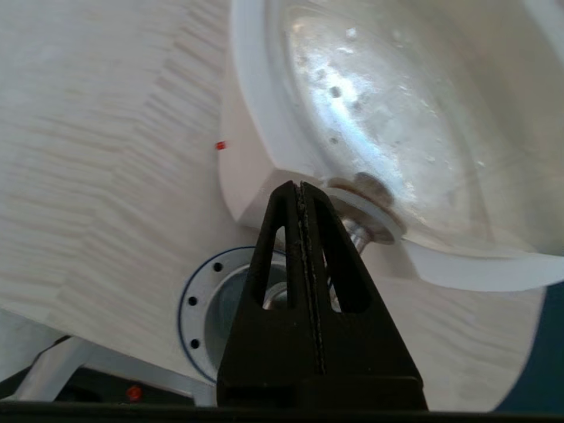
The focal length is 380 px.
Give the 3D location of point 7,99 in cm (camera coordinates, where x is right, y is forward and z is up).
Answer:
(-25.9, 34.1, 10.6)

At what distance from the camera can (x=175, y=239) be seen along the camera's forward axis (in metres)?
0.35

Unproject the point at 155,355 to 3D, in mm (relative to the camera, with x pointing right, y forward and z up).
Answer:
(-116, 337, -132)

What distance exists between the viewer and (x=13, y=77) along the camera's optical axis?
344 mm

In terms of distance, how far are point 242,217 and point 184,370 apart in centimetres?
14.9

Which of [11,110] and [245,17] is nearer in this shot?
[245,17]

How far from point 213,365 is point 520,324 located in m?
0.32

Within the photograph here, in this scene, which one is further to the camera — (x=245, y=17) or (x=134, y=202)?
(x=134, y=202)

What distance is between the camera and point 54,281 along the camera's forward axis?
1.089ft

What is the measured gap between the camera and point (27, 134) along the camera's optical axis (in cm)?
34.1

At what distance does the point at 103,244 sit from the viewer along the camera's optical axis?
0.34m

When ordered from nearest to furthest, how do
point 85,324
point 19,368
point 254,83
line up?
point 254,83
point 85,324
point 19,368

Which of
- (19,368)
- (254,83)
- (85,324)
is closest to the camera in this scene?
(254,83)

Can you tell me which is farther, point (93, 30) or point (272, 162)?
point (93, 30)

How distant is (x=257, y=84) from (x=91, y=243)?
0.897 feet

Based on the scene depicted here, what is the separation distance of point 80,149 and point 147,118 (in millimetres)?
69

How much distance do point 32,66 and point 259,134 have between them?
332 mm

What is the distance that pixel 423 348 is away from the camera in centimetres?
38.1

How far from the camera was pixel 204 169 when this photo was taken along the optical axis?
0.36m

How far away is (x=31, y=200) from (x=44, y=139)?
0.191ft

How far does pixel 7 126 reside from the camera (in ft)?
1.11

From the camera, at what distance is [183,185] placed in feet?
1.17

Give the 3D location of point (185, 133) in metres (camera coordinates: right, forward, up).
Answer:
(-0.094, 0.363, 0.076)
